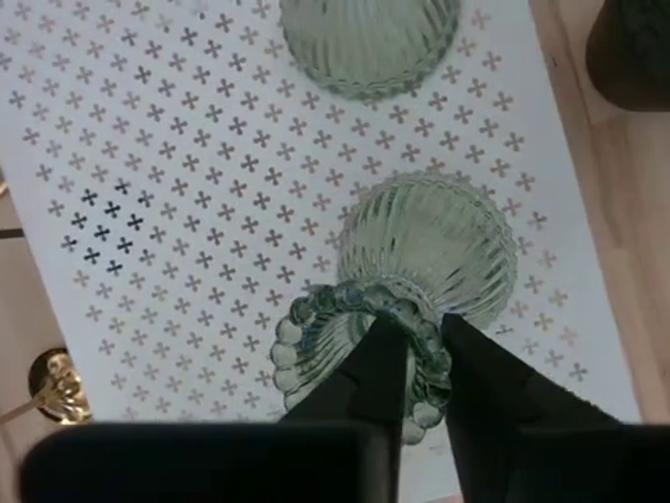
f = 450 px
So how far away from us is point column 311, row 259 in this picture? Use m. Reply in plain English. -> Approximately 0.187 m.
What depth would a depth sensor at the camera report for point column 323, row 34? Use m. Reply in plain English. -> Close to 0.163 m.
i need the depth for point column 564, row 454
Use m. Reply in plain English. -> Maybe 0.044 m.
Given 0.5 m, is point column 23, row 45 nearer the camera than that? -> yes
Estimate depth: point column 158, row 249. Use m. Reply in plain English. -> Maybe 0.199 m.
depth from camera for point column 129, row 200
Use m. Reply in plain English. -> That's 0.199 m.
